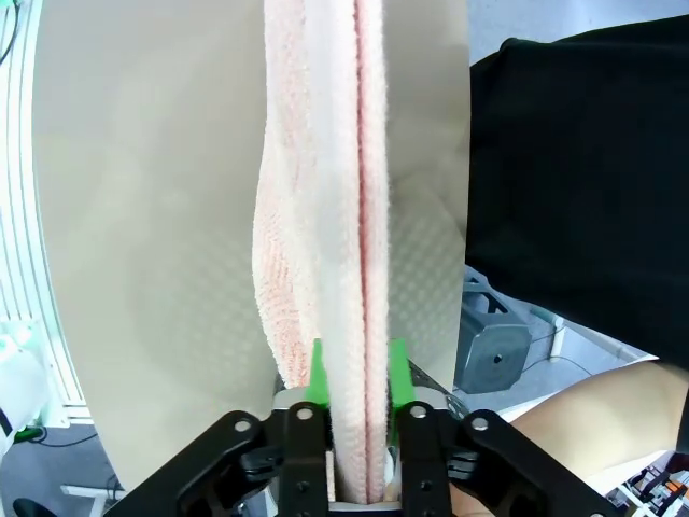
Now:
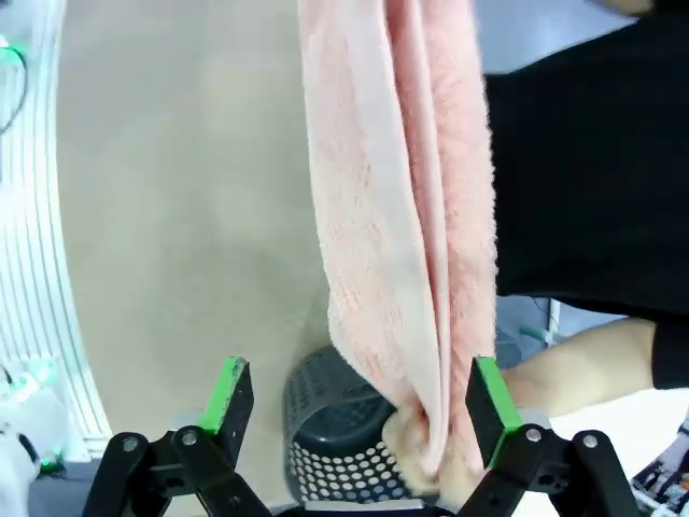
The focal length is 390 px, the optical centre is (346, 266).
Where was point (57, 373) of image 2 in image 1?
[37, 336]
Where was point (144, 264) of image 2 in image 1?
[125, 228]
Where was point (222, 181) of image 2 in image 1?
[218, 136]
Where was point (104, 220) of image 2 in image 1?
[82, 177]
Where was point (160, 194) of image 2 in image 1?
[146, 149]
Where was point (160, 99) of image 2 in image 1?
[153, 39]
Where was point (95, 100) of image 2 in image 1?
[79, 40]
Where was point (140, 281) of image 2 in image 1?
[119, 248]
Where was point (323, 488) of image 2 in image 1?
hidden
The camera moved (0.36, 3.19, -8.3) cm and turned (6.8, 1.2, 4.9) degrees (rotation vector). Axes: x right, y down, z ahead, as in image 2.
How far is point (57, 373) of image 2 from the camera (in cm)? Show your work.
Match in image 1: (37, 336)
Lens distortion: too large to triangulate
Depth by eye: about 61.0 cm
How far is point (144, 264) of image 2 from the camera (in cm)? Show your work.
Match in image 1: (125, 228)
Lens distortion: too large to triangulate
Depth by eye: about 51.8 cm
